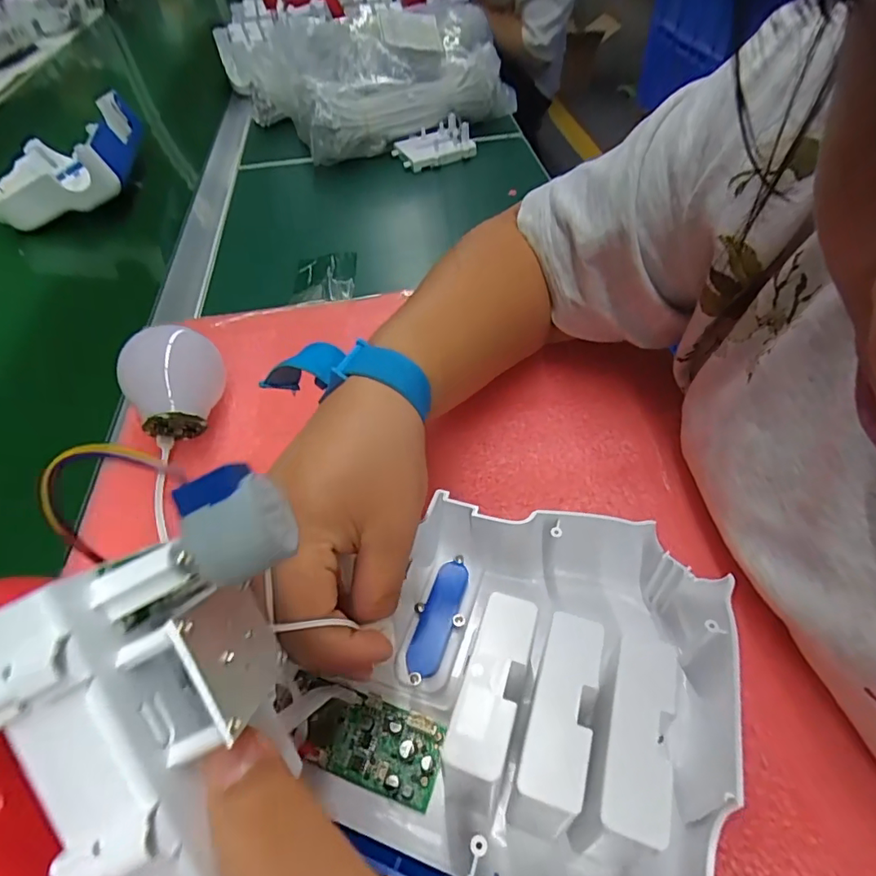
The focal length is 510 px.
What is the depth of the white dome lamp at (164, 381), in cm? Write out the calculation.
Opposite edges: (170, 324), (170, 439)
Real size: about 7.2 cm
Size in pixels = 439 - 324 = 115 px
Distance = focal length * real size / size in pixels = 510 * 7.2 / 115 = 31.9 cm
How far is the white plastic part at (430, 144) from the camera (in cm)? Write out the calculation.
Opposite edges: (391, 153), (469, 126)
Real size: about 9.7 cm
Size in pixels = sqrt((469 - 391)^2 + (153 - 126)^2) = 83 px
Distance = focal length * real size / size in pixels = 510 * 9.7 / 83 = 59.6 cm
